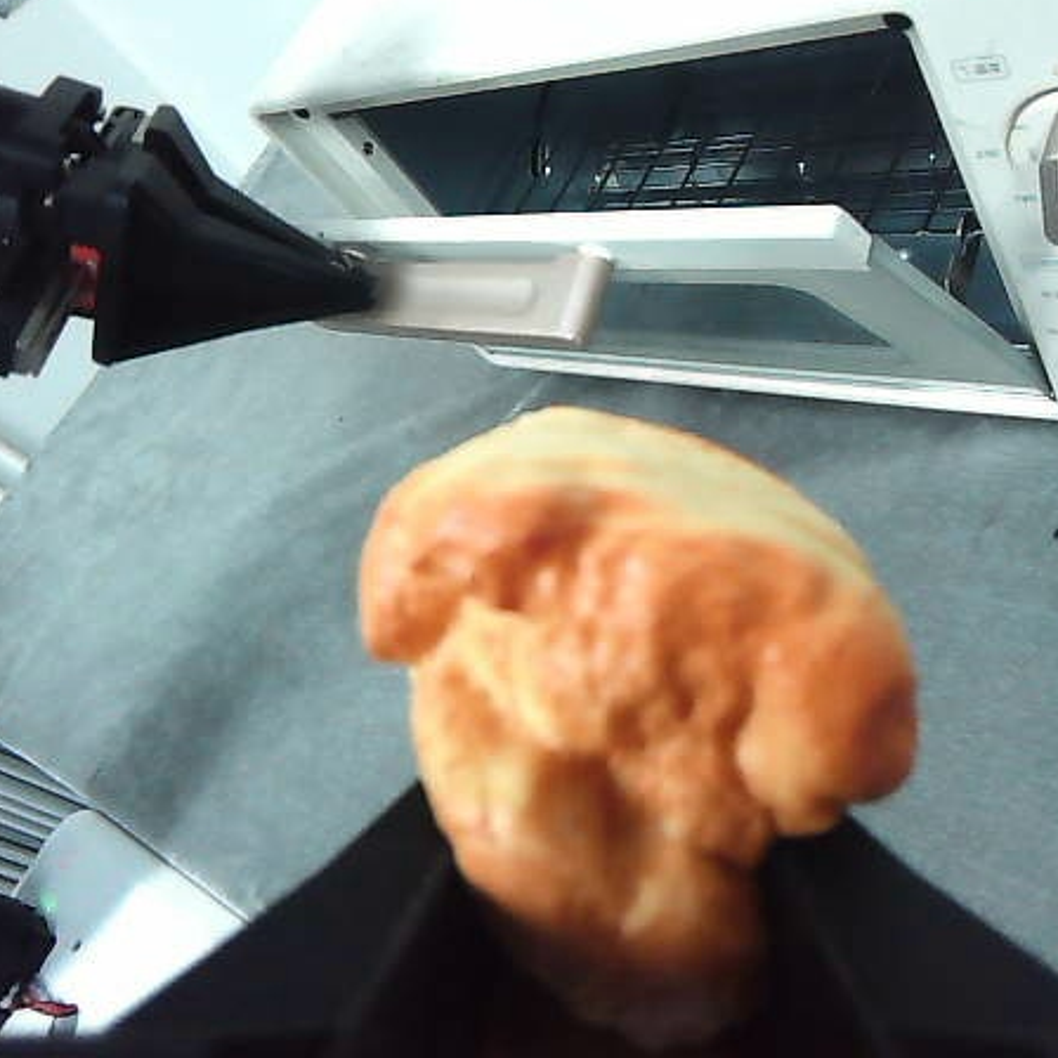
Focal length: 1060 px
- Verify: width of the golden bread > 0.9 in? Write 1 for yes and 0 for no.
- 1
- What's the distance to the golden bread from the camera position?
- Around 3 in.
